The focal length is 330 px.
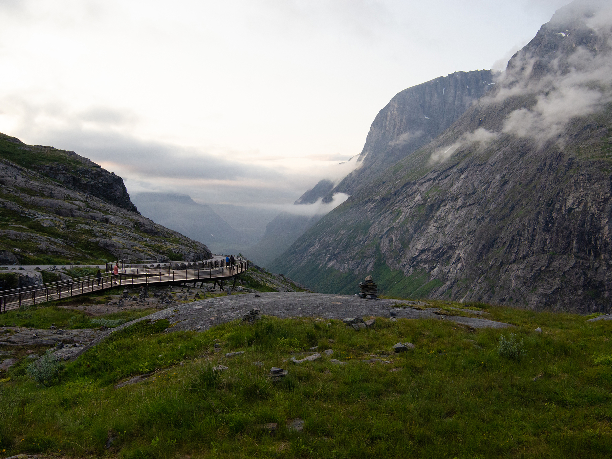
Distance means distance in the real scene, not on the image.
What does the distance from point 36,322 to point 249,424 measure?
83.9 feet

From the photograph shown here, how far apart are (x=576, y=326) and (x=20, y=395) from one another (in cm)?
2628

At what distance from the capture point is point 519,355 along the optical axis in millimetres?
12764

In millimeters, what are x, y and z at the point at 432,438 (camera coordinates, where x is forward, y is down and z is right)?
(8167, 5269, 3169)

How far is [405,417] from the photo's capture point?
891 cm

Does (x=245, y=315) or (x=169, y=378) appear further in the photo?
(x=245, y=315)

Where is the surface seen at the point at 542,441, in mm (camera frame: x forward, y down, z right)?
(7883, 5170, 5754)

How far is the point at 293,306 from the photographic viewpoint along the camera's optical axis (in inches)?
848

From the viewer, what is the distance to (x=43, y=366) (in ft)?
47.3

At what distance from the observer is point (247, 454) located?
24.6 feet

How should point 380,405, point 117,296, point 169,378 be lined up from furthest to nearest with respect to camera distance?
point 117,296 > point 169,378 > point 380,405

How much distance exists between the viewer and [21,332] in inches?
881

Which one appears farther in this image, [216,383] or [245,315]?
[245,315]

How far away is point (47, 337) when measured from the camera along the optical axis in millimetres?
21403

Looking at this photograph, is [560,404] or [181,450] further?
[560,404]

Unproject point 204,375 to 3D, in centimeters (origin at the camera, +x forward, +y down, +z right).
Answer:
(1026, 460, -320)

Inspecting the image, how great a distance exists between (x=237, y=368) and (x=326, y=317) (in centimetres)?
916

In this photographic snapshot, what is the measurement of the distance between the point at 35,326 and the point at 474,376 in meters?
29.7

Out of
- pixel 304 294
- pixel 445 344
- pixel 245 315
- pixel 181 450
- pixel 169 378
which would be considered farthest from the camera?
pixel 304 294

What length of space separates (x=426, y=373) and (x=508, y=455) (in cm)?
408

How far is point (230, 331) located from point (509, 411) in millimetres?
11681

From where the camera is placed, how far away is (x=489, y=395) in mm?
10161

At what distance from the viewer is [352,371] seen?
36.9 ft
